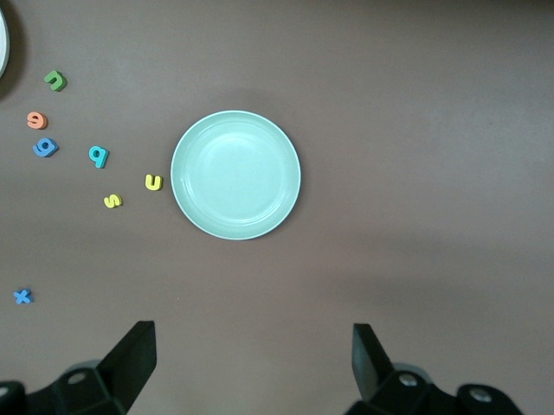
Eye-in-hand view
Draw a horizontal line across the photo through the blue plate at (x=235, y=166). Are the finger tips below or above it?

below

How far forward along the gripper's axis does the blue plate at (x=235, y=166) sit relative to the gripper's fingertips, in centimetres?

37.8

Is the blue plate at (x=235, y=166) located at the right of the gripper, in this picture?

no

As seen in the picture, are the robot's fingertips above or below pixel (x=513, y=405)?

above

